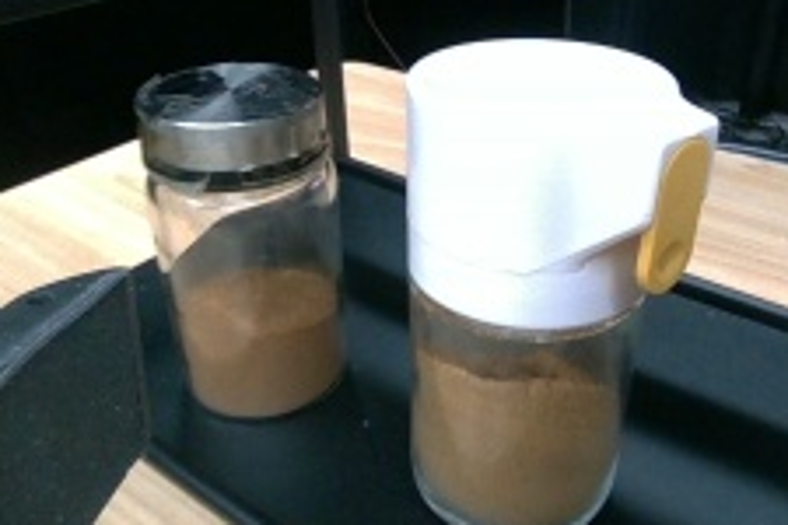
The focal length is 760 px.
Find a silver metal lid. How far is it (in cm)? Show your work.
Position in the image: (225, 113)
Opposite edges: (142, 126), (320, 108)
Span in the image = sqrt((320 - 142)^2 + (126 - 108)^2) = 179 px
Physical span ≈ 4.7 cm
Depth = focal length * physical span / span in the image = 760 * 4.7 / 179 = 20.0 cm
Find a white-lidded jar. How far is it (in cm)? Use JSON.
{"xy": [562, 145], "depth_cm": 13.1}
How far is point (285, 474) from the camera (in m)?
0.208
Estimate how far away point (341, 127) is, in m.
0.366
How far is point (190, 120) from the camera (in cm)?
19.8
